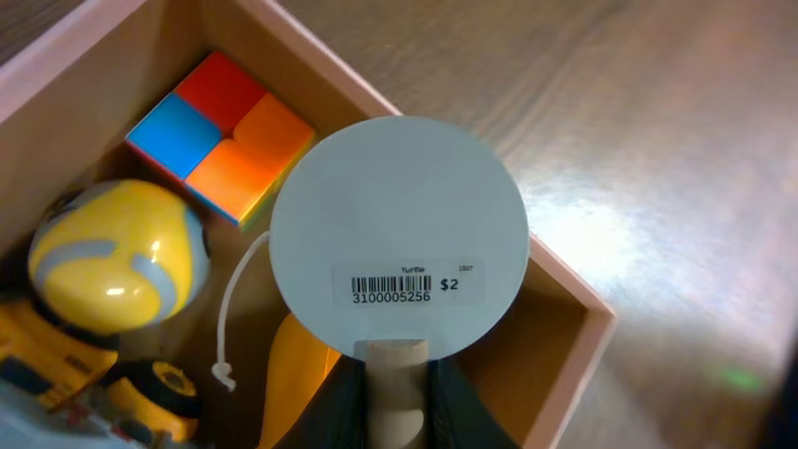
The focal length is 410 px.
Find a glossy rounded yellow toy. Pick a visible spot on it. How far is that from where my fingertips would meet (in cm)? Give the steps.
Where the fingertips would meet: at (395, 369), depth ≈ 9.5 cm
Glossy rounded yellow toy: at (117, 261), depth ≈ 13.4 cm
Forward = object depth − fingertip depth = 13.4 − 9.5 = 3.9 cm
Right of the fingertips ≈ -9.4 cm
Down from the fingertips ≈ -2.2 cm
Straight-line distance = √(forward² + right² + down²) = √(3.9² + (-9.4)² + (-2.2)²) = 10.4 cm
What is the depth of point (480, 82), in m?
0.26
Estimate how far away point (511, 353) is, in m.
0.17
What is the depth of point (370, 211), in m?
0.08
